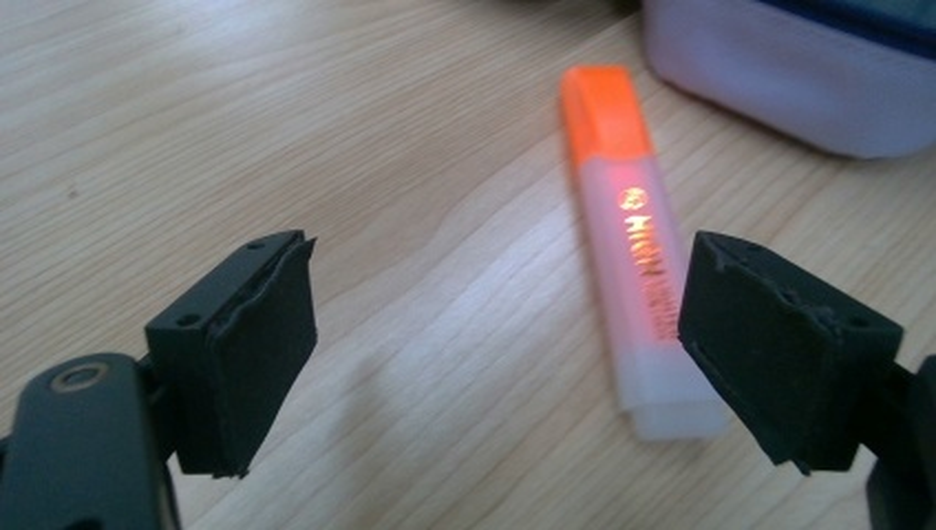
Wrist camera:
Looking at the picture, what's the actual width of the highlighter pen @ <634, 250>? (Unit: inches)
About 1.0 in
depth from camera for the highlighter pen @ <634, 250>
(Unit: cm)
About 13.1 cm
